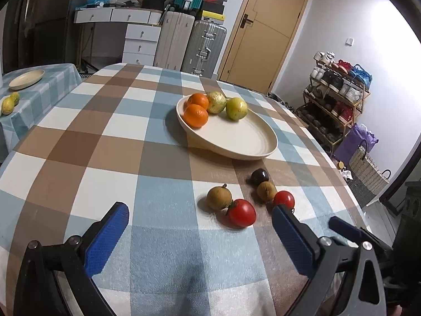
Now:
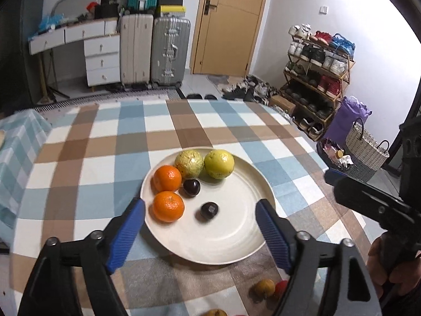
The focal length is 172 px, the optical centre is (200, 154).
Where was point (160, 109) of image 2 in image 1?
[194, 79]
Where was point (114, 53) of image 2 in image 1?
[152, 42]
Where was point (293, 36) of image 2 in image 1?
[317, 62]
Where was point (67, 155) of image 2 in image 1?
[114, 83]
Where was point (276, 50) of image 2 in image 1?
[299, 73]
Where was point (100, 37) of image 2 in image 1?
[143, 25]
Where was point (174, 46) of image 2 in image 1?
[208, 49]
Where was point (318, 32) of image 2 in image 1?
[340, 61]
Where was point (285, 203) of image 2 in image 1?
[285, 153]
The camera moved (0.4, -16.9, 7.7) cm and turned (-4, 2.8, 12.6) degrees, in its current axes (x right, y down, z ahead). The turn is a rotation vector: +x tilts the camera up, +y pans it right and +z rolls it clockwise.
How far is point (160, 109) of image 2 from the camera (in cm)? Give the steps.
In image 1: (194, 79)
Lens distortion: too large to triangulate
Estimated depth: about 49.6 cm
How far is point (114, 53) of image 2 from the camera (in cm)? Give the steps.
In image 1: (152, 42)
Lens distortion: too large to triangulate
Estimated depth: about 144.9 cm
